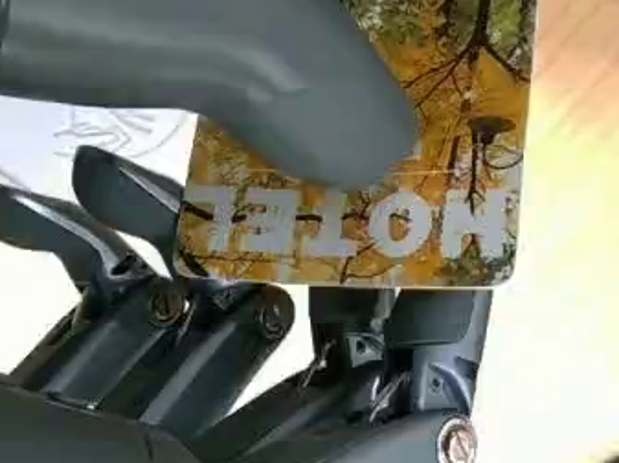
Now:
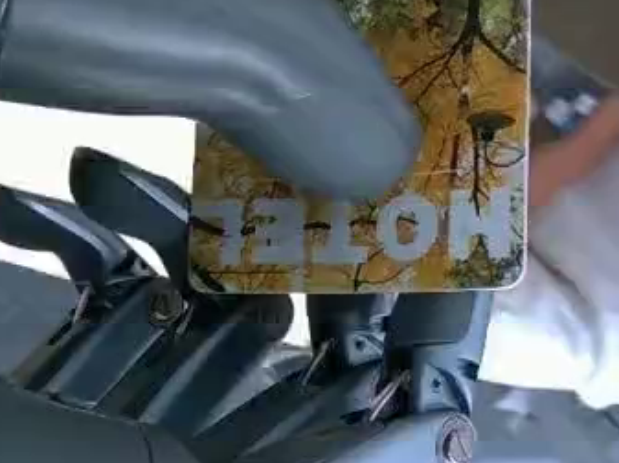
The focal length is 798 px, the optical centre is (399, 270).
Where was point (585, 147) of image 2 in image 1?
out of view
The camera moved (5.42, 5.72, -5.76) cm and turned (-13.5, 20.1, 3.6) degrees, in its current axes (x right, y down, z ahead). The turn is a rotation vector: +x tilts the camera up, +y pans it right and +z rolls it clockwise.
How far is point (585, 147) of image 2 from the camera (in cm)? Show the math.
In image 1: out of view, so can't triangulate
Depth: about 68.6 cm
